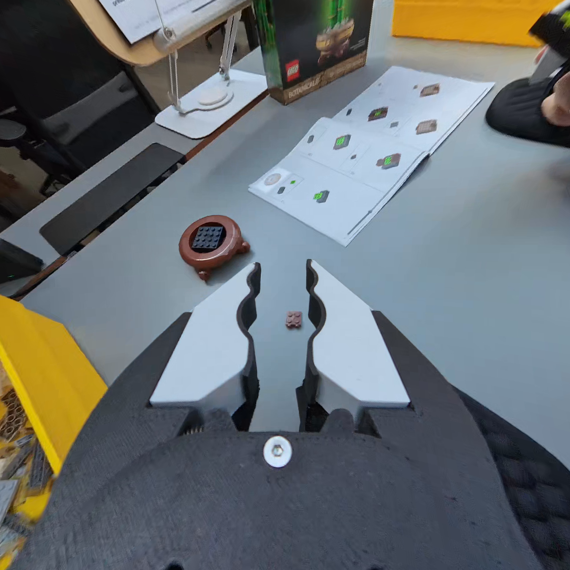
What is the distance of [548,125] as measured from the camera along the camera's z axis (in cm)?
29.8

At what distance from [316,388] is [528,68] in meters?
0.624

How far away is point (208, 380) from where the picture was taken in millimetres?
69

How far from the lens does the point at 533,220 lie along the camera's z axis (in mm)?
262

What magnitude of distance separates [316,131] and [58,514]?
1.475 feet

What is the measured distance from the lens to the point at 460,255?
257mm

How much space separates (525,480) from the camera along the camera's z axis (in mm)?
156

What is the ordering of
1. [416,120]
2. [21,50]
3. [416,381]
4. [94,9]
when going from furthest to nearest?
[21,50]
[416,120]
[94,9]
[416,381]

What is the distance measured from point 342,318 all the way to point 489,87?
525 millimetres

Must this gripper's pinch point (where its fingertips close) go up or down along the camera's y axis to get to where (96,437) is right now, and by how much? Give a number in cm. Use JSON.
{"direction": "down", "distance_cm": 5.0}

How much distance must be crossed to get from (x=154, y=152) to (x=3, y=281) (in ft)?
1.015

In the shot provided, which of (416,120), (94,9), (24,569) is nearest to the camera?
(24,569)

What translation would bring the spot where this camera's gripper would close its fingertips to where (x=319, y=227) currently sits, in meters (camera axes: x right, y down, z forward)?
(0.045, -0.059, 0.151)

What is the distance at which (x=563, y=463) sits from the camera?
0.170 meters

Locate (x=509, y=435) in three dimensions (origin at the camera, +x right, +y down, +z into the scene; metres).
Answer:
(0.158, 0.106, 0.168)

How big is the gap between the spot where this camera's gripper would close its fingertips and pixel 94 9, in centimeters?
40.0

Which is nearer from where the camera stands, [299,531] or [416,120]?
[299,531]

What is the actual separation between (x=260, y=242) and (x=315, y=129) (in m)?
0.219

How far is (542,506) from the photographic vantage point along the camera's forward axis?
15.0 centimetres

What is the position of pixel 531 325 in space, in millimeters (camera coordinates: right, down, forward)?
(221, 36, 214)

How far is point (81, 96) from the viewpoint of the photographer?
3.019ft

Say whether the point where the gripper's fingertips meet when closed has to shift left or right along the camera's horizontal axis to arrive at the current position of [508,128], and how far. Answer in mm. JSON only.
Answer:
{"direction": "right", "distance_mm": 300}

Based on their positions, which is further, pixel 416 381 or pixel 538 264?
pixel 538 264

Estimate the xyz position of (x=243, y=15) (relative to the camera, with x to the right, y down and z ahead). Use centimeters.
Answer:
(-33.1, -217.3, 192.7)

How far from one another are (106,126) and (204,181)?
1.013 metres

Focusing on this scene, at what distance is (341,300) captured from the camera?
100 millimetres
